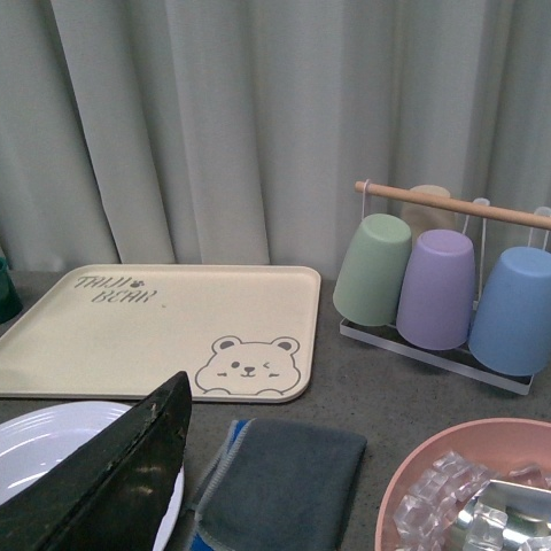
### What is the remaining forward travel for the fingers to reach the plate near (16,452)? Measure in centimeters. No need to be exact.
19 cm

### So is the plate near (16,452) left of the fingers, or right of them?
Left

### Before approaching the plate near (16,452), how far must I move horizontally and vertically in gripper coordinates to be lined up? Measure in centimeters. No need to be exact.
Left 29 cm, then down 26 cm

